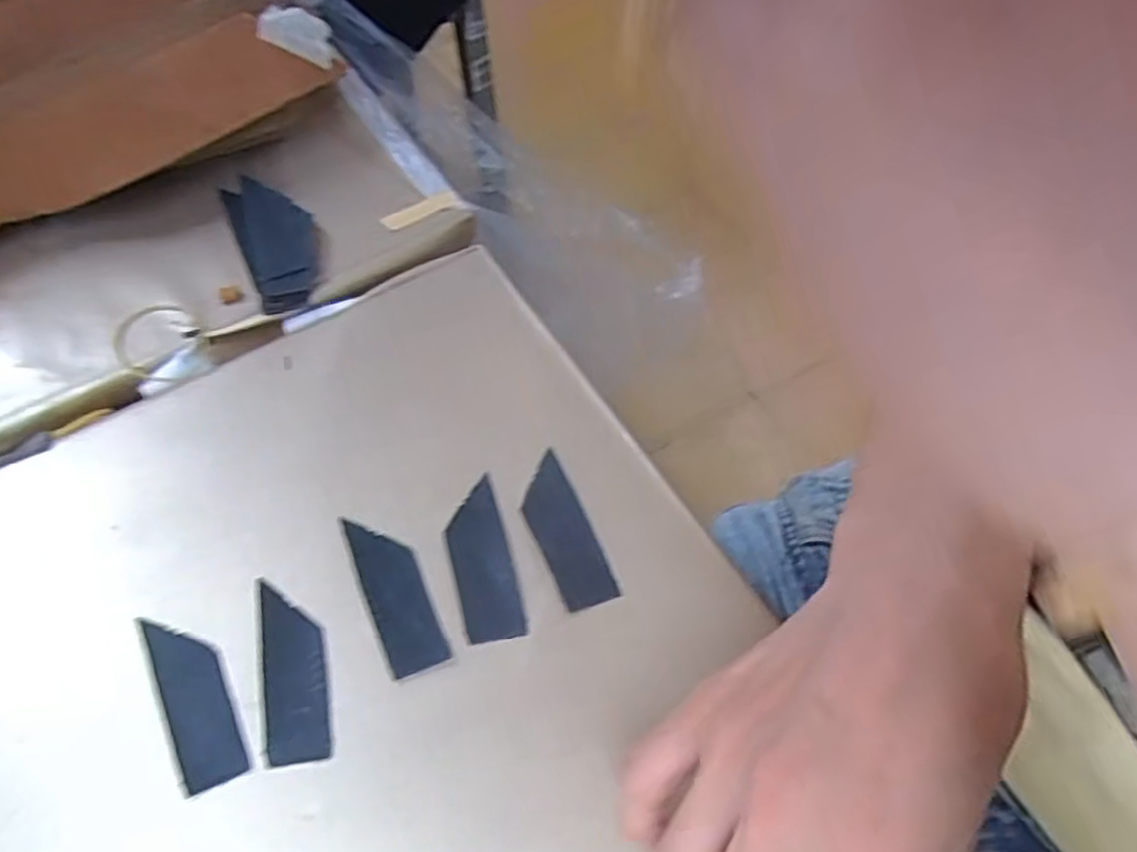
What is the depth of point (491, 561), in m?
0.296
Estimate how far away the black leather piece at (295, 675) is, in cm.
28.1
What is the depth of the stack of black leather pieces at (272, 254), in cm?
36.6
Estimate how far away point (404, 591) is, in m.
0.290
